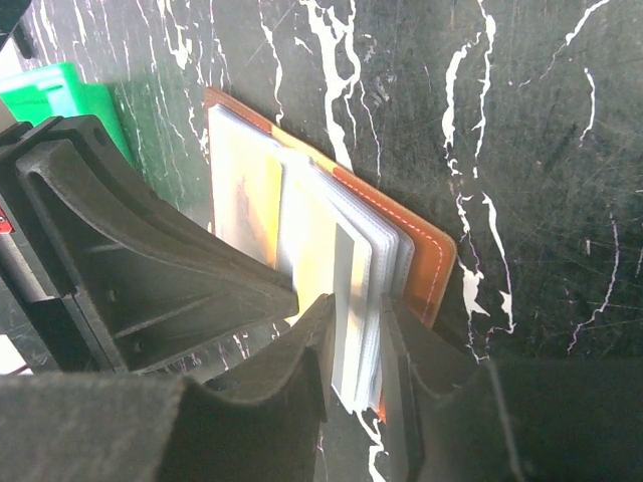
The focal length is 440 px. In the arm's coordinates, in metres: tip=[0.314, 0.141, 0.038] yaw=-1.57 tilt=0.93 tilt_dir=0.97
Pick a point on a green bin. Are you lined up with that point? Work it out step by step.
Green bin: pixel (43, 92)
Spot straight below the gripper: (357, 288)
Gap right in the image ≈ -0.315 m
Gap up in the image ≈ 0.053 m
Image right, in the arm's axes = (cos(yaw), sin(yaw)) = (cos(-1.57), sin(-1.57)) = (0.001, -1.000)
Image up, in the arm's axes = (-sin(yaw), cos(yaw)) = (1.000, 0.001)
Move = gap right · image right + gap up · image up = -0.315 · (0.001, -1.000) + 0.053 · (1.000, 0.001) = (0.053, 0.315) m
Target = tip + move = (0.314, 0.141) + (0.053, 0.315) = (0.367, 0.456) m
Distance to move = √(0.053² + 0.315²) = 0.319 m
Lined up (within 0.02 m)? 0.319 ≥ 0.02, so no
